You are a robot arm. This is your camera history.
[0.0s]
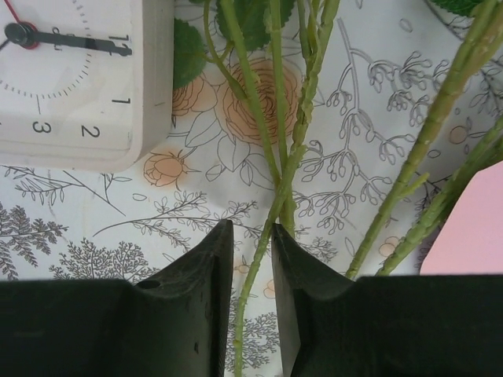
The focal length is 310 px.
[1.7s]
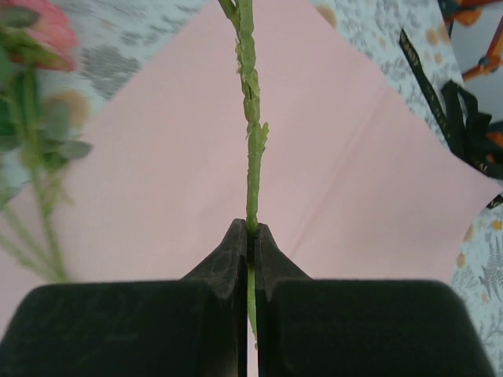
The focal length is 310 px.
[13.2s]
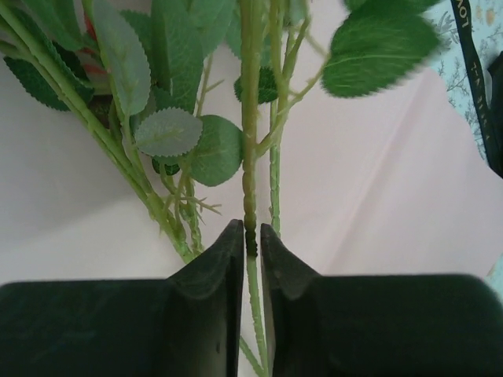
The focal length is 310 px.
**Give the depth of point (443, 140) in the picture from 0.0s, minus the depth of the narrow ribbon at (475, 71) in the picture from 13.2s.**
-18.7cm

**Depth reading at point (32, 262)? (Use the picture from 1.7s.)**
around 27.6cm

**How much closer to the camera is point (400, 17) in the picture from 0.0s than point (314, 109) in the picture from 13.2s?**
9.4cm

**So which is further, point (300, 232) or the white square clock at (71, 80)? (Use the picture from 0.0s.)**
point (300, 232)

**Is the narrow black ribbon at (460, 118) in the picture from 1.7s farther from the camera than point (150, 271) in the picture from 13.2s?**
yep

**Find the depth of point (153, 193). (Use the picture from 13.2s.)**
around 14.7cm

